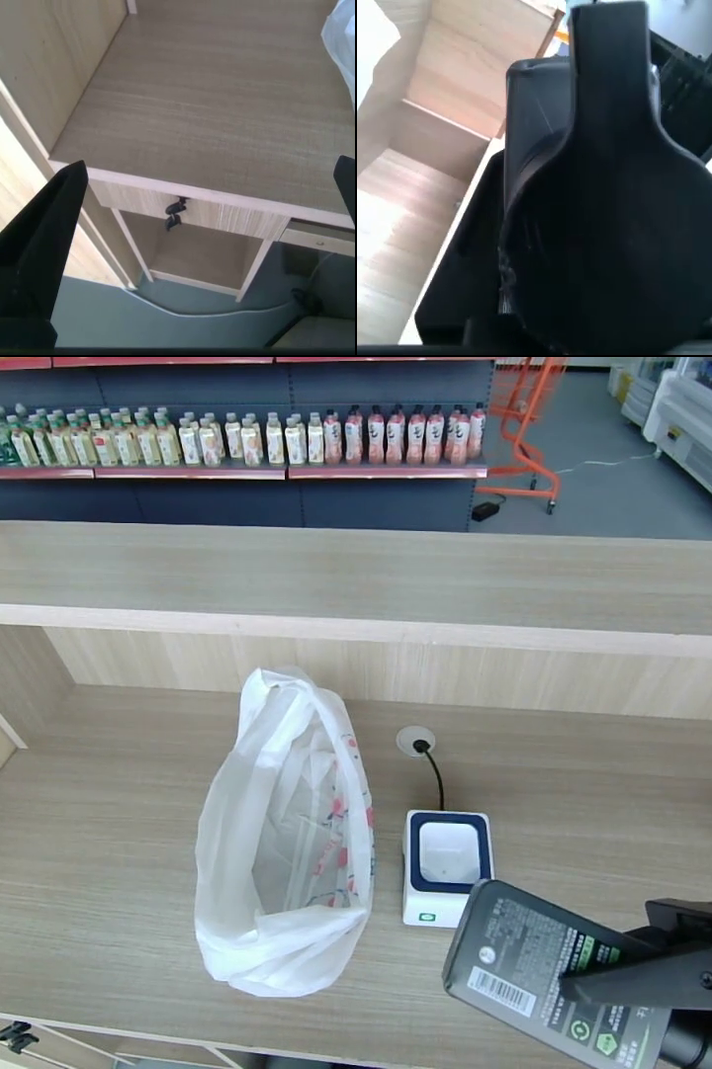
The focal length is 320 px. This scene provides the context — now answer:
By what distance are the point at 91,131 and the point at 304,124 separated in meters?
0.292

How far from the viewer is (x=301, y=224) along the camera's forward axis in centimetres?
46.8

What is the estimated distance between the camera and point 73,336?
0.998m

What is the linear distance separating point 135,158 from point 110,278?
1.971 feet

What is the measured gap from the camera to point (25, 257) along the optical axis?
0.272 feet

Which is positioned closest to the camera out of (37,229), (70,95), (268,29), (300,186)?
(37,229)

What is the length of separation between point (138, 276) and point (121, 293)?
0.101 metres

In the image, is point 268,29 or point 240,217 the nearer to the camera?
point 240,217

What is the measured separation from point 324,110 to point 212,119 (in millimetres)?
160

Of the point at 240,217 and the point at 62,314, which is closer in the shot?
the point at 240,217

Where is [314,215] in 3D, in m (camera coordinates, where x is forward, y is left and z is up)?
(0.380, -0.162, -0.045)

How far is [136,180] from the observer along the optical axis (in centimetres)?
41.0

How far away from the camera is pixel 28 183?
0.463 metres

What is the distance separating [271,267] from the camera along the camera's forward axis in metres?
1.059

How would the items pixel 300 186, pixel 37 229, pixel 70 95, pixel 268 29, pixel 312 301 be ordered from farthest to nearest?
pixel 312 301 > pixel 268 29 > pixel 70 95 > pixel 300 186 > pixel 37 229

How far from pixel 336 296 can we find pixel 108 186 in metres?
0.873

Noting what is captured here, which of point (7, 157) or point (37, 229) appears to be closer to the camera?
point (37, 229)

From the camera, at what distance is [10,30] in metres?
0.322

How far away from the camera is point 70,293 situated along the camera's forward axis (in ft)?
3.523

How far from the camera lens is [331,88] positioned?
47.5 centimetres

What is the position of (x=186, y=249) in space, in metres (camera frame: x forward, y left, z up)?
(0.981, -0.025, -0.223)

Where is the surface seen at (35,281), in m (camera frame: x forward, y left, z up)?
(0.088, 0.039, -0.029)

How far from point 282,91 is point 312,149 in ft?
0.358
